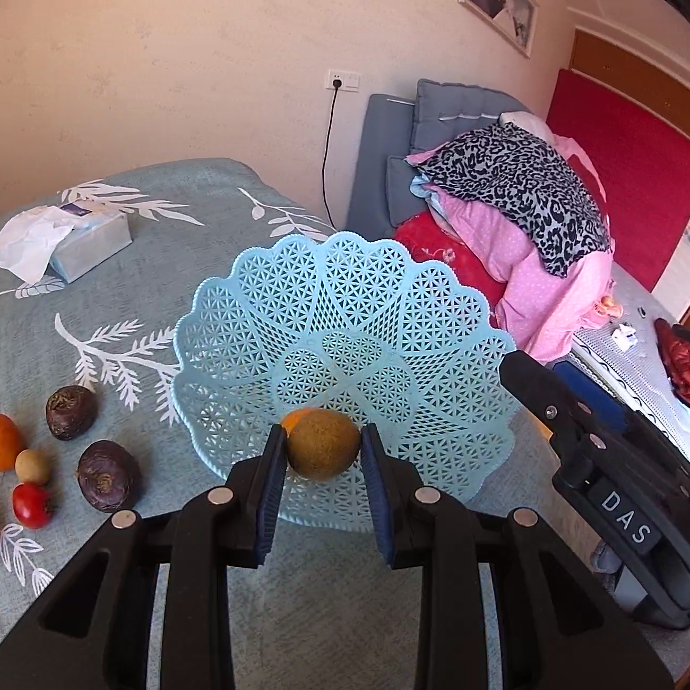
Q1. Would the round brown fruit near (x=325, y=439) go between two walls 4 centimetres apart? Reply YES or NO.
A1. YES

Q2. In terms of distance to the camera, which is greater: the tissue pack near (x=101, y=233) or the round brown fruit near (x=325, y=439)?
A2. tissue pack

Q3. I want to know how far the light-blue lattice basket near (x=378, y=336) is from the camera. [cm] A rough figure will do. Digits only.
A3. 26

